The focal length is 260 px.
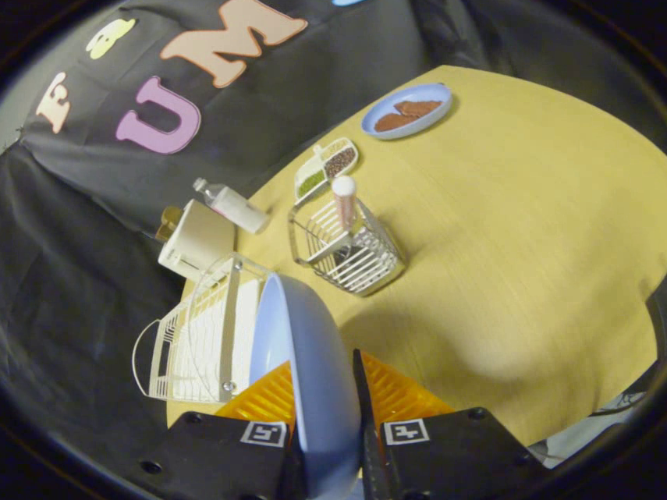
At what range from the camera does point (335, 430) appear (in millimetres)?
66

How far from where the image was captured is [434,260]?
0.239m

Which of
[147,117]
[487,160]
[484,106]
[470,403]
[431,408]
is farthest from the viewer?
[147,117]

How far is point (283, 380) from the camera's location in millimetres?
104

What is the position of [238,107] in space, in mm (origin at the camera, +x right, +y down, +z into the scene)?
(-302, -520, 649)

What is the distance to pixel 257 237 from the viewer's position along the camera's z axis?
552 millimetres

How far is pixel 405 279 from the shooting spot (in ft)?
0.819

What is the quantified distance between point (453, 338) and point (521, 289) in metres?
0.075

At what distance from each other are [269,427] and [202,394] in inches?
17.64

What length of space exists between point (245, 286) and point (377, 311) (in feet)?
0.836

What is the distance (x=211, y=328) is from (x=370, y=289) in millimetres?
366

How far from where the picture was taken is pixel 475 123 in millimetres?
295

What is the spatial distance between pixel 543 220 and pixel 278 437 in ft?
0.871

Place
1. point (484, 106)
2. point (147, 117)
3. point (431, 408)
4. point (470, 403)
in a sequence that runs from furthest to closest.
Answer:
1. point (147, 117)
2. point (484, 106)
3. point (470, 403)
4. point (431, 408)

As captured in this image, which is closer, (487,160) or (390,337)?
(390,337)

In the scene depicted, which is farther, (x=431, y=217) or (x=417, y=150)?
(x=417, y=150)

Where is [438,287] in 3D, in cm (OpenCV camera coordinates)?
(9.8, 4.0, 22.1)

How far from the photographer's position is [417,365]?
7.54 inches

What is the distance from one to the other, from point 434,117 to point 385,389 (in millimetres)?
411

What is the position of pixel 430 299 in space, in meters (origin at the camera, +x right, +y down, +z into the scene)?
(0.089, 0.053, 0.220)

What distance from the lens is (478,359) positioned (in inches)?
6.37

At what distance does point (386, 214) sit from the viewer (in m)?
0.318
